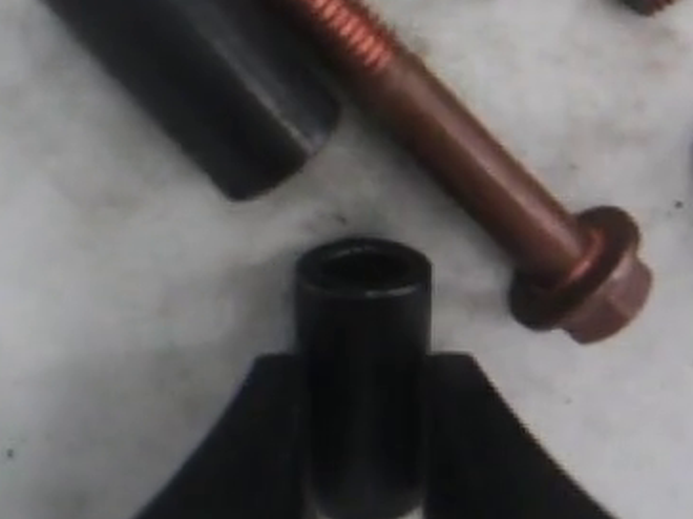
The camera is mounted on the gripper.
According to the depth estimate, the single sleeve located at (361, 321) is 4in from the camera.
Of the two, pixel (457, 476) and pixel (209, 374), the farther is pixel (209, 374).
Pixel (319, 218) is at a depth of 5in.
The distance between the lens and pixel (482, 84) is 5in.
